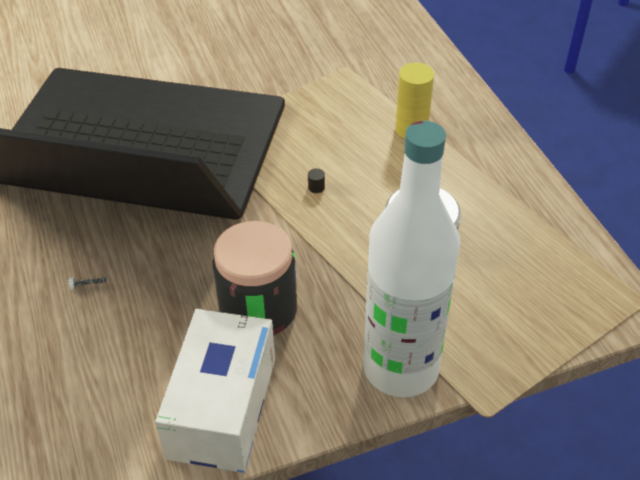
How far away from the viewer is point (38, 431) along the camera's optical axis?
828 mm

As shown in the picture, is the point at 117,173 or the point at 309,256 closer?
the point at 117,173

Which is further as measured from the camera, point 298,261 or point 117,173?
point 298,261

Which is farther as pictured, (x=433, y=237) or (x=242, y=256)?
(x=242, y=256)

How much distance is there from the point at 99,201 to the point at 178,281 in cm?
16.4

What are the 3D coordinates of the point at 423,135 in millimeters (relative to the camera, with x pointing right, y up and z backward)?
(77, 78, -650)

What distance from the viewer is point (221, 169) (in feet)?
3.444

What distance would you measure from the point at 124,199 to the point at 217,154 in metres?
0.127

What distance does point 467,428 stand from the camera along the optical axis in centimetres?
158.2

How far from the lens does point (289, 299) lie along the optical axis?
0.875 metres

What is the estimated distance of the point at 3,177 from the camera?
40.19 inches

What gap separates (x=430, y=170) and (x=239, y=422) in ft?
0.909

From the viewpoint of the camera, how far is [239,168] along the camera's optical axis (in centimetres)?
105.2

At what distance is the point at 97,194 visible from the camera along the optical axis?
1.018 metres

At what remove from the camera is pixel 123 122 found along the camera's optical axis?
111.0 cm

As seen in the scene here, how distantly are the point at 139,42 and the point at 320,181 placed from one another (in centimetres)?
40.6

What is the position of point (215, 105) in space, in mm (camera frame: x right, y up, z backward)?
(-135, 174, -1133)
